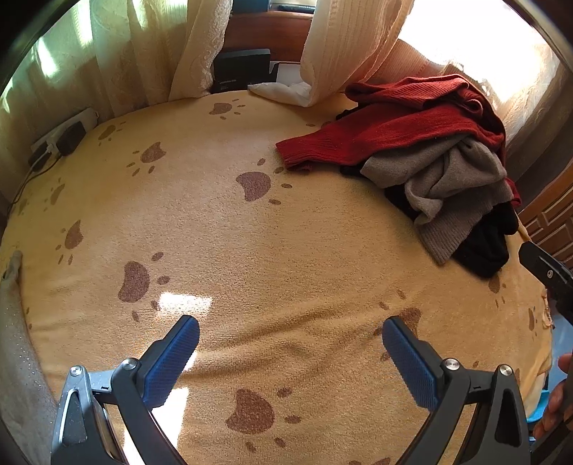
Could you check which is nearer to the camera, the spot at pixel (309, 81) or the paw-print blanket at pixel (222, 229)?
paw-print blanket at pixel (222, 229)
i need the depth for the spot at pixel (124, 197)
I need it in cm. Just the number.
22.4
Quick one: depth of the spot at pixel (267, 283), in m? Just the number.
0.189
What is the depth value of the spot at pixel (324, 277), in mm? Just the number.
197
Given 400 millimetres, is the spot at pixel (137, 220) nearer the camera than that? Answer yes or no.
Yes.
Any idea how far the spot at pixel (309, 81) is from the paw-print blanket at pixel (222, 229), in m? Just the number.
0.242
